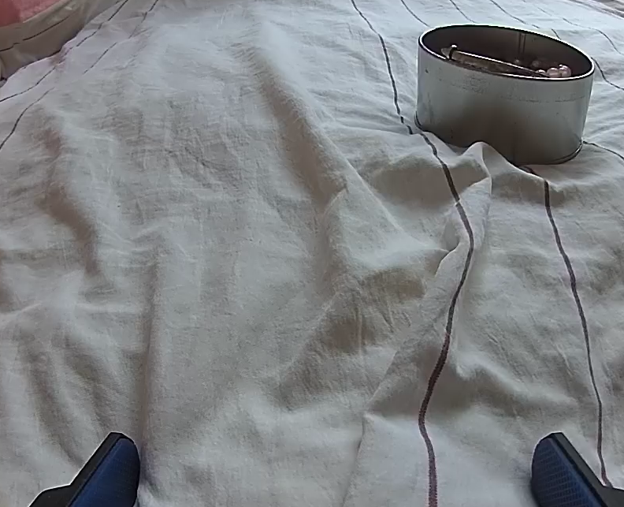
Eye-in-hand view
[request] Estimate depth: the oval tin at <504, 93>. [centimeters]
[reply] Its depth is about 21 cm.
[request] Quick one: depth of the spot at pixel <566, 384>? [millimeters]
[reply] 120 mm from the camera.
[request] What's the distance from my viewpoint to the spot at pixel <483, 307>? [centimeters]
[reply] It's 14 cm away.
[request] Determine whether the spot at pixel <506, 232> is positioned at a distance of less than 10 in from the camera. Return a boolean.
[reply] true
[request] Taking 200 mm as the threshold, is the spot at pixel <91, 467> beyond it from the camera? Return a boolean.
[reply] false
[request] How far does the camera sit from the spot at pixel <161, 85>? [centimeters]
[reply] I'd estimate 27 cm.
